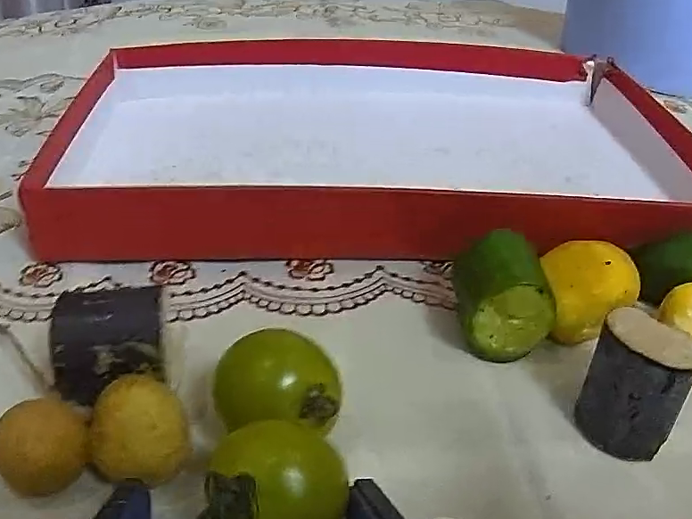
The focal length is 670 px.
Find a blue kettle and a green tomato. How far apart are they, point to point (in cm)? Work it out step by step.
Blue kettle: at (653, 1), depth ≈ 40.8 cm
Green tomato: at (271, 371), depth ≈ 17.0 cm
Offset across the image ≈ 41.5 cm
Depth offset = 40.8 - 17.0 = 23.8 cm
Straight-line distance = sqrt(offset across the image^2 + depth offset^2) = sqrt(41.5^2 + 23.8^2) = 47.8 cm
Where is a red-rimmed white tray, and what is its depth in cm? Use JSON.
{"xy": [232, 150], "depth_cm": 32.6}
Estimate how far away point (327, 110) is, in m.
0.365
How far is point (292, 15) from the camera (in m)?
0.547
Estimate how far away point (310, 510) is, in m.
0.137
